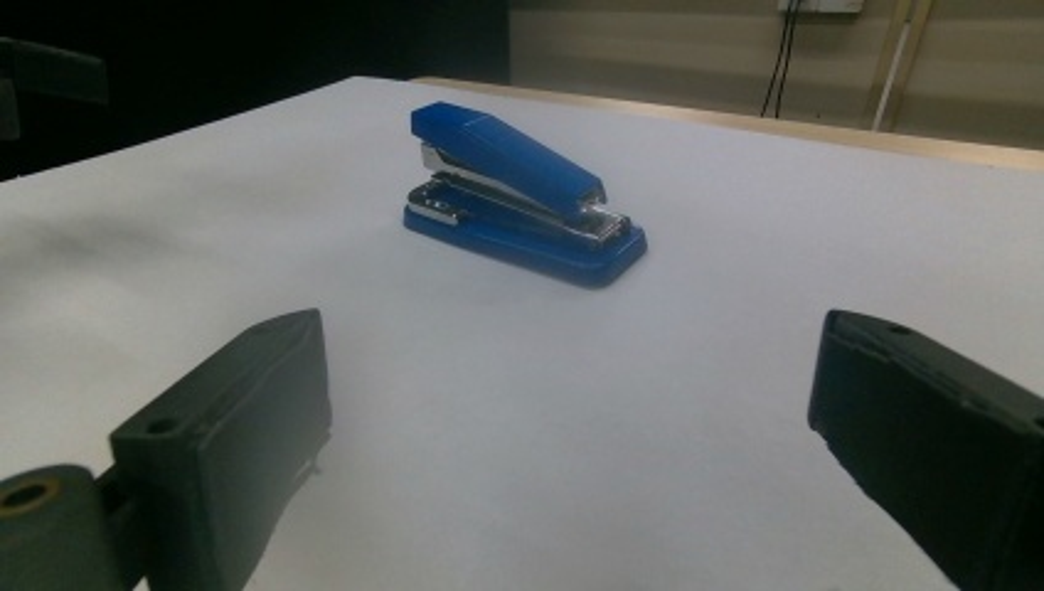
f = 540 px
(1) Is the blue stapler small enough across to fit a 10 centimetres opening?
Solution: Yes
